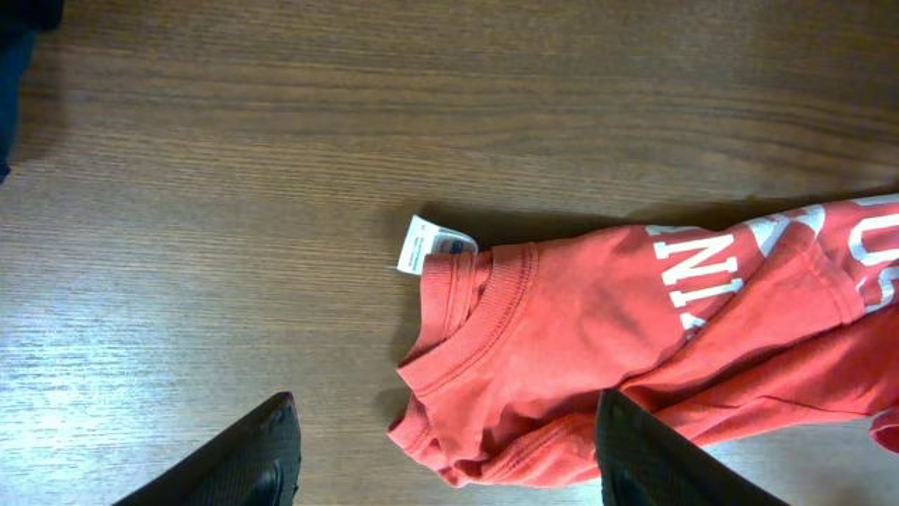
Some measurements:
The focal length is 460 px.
Input: find the forward offset of the cloth at [728, 322] from the fingertips along the gripper's axis
Output: Around 130 mm.
Input: How far should the hand move laterally to line up with the cloth at [728, 322]?
Output: 148 mm to the right.
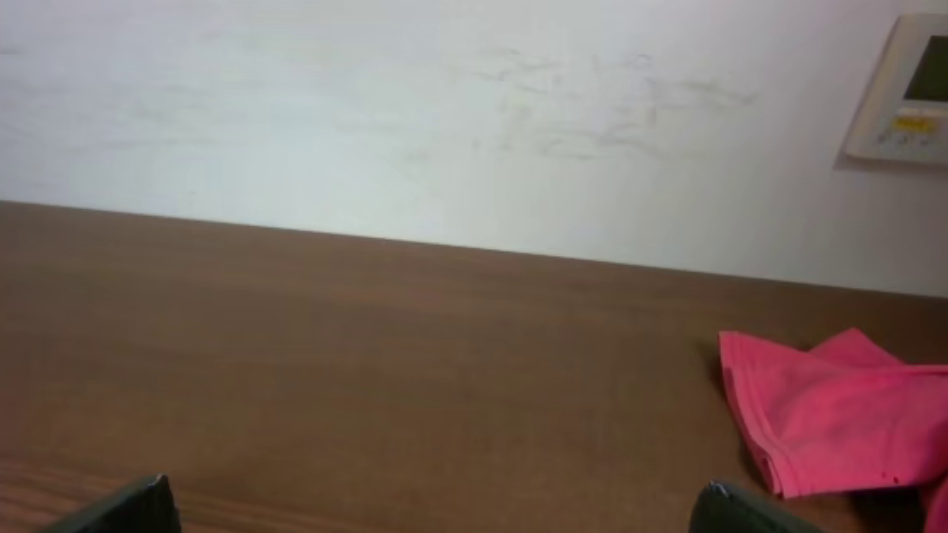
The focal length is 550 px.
Input: find the forward offset of the cloth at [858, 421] from the fingertips along the gripper's axis
Output: Around 197 mm.
Input: How far should the hand move laterally to line up with the cloth?
Output: 252 mm to the right.
